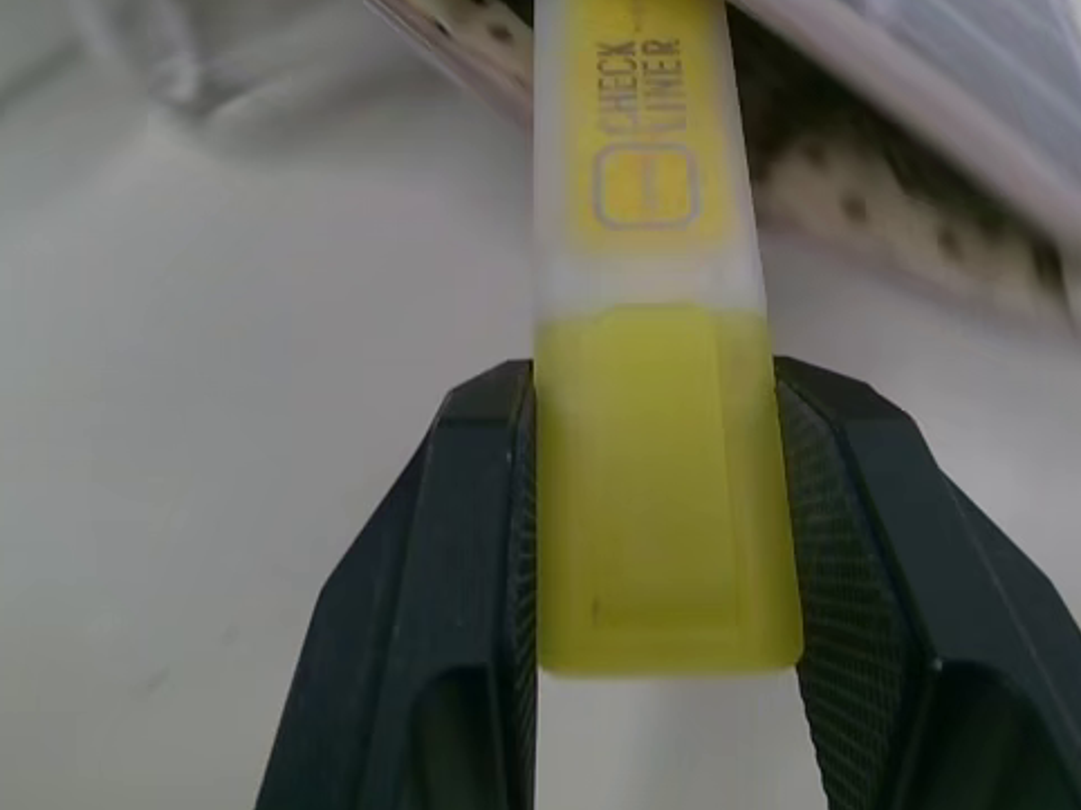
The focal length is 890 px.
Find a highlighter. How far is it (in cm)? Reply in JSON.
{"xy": [649, 438], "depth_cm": 8.6}
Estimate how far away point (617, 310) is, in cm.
9.2
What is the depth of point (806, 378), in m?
0.088
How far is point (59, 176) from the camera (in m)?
0.149
